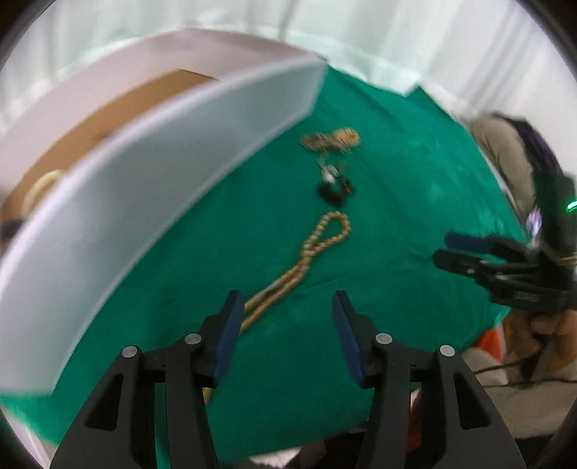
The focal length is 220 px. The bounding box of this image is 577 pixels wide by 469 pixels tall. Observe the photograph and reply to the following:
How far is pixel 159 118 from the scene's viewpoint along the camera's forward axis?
0.327ft

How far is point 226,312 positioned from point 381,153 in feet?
0.99

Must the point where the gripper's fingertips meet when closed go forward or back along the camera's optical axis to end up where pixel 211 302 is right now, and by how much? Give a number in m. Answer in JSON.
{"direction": "forward", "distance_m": 0.020}

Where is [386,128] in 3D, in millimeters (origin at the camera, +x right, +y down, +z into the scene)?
(181, -198, 339)

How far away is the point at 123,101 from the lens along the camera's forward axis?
245 millimetres

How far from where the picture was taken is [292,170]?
0.758ft

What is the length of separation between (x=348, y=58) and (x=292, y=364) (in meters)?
0.67

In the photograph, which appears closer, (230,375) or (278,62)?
(230,375)

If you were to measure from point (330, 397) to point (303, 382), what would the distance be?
0.03 meters

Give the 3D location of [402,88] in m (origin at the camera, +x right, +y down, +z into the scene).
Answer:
(0.354, -0.456, 0.498)

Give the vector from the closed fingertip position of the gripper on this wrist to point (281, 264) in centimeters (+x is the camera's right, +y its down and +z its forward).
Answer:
(-0.4, -1.4, 4.7)

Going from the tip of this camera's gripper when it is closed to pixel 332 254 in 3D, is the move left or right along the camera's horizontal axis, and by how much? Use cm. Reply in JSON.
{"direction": "right", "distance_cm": 4.0}

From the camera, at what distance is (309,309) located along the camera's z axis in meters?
0.16

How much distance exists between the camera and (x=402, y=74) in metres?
0.45

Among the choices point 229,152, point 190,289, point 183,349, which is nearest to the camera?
point 183,349

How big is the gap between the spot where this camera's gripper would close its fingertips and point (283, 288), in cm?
3.5

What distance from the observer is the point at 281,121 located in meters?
0.25

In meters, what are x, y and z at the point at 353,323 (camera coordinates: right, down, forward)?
(0.029, 0.036, 0.086)

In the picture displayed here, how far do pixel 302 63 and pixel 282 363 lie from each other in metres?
0.28

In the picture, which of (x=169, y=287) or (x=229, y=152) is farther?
(x=229, y=152)

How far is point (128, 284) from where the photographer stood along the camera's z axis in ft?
0.46

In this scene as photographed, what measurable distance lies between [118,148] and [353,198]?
217 mm

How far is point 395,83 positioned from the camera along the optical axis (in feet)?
1.57

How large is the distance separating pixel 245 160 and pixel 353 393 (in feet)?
0.80

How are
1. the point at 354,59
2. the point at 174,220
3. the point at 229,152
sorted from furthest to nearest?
the point at 354,59 > the point at 229,152 > the point at 174,220

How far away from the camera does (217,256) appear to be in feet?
0.55

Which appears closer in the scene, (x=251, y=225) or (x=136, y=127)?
(x=136, y=127)
